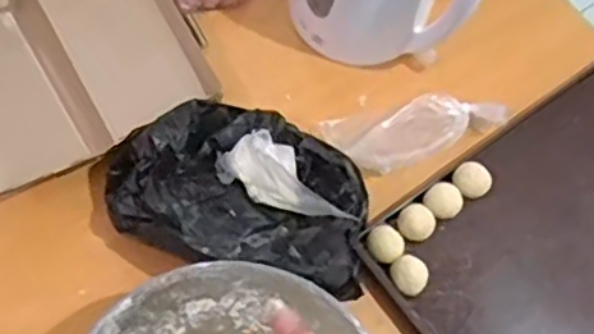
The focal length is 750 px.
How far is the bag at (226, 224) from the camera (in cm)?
70.2
